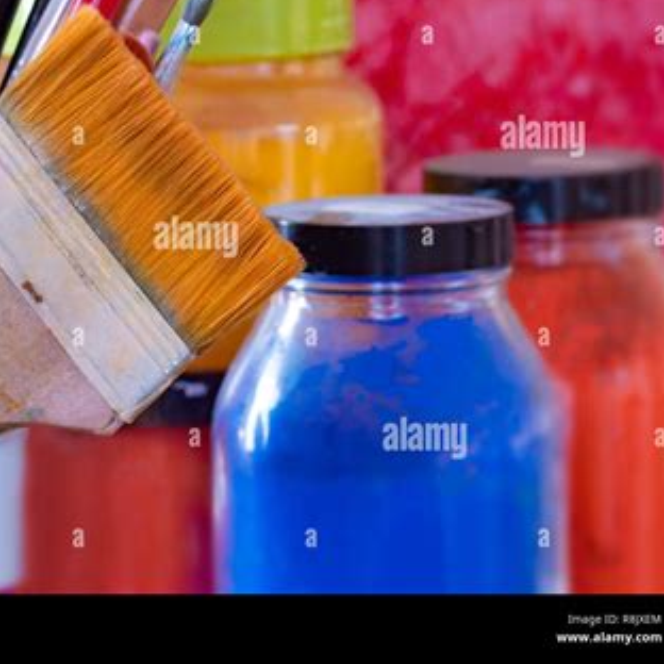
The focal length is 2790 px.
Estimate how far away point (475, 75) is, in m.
0.833
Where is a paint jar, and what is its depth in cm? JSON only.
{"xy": [281, 84], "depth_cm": 79.1}
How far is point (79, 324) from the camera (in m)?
0.722
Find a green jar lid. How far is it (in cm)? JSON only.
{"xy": [275, 3], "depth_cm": 78.0}
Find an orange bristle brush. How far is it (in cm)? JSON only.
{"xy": [77, 256], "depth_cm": 72.0}
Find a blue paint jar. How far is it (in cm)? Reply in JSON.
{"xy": [392, 413], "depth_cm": 72.4}
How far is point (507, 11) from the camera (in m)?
0.831
